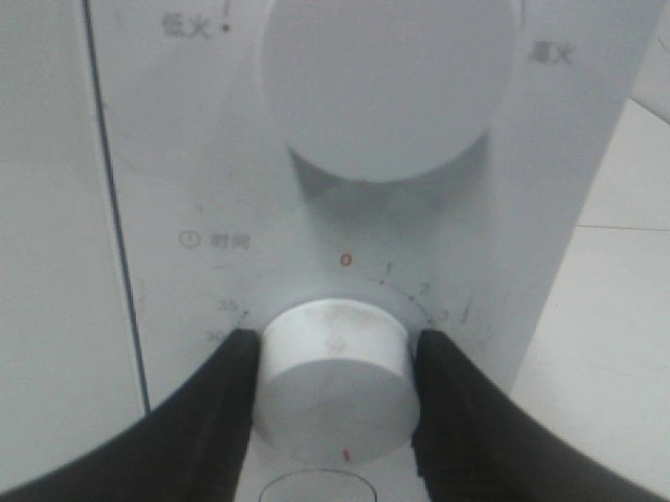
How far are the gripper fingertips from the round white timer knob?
1.4 centimetres.

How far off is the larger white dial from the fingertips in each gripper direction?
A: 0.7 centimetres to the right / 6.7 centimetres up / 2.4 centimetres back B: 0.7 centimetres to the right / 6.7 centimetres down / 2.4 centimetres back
A

